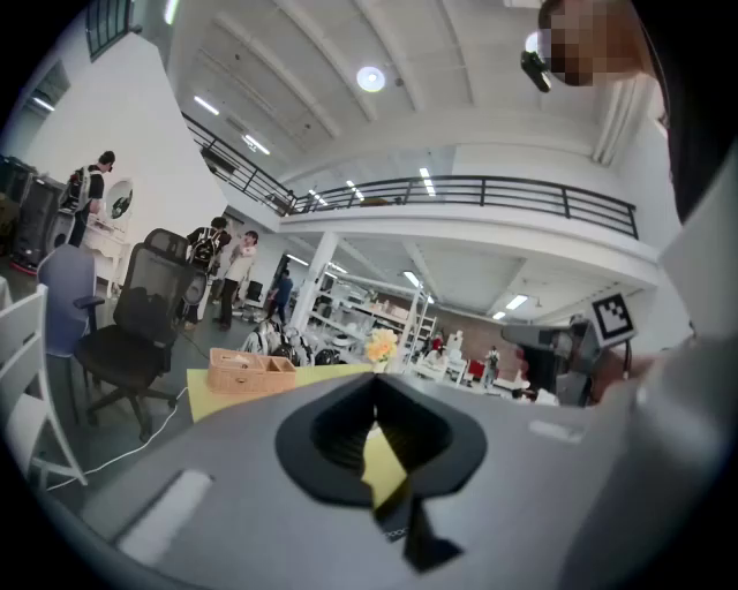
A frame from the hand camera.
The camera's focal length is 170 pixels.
Prompt: Which one is closer to the lens, the surface at (x=328, y=342) or the flower @ (x=381, y=343), in this image? Reply in plain English.
Response: The flower @ (x=381, y=343), by the look of it.

Prompt: Is it more than 3.1 m from the camera to the surface at (x=503, y=247)? (Y/N)
Response: N

Prompt: How much distance separates the camera from the surface at (x=371, y=183)? Reply in plain English.
Response: Depth: 3.47 m.

Prompt: Depth comparison between the surface at (x=409, y=217) and the surface at (x=480, y=375): which is farther? Reply in plain English.
Response: That's the surface at (x=480, y=375).

Prompt: quick q: the surface at (x=285, y=364) under 2 m from the cam? (Y/N)
Response: Y

Prompt: How far away does the surface at (x=513, y=237) sit from the point where this was shot? Reply in plain English.
Response: About 1.79 m from the camera.

Prompt: The surface at (x=480, y=375) is how far from the flower @ (x=381, y=343)? Reply in plain English.
Response: Roughly 8.49 m.

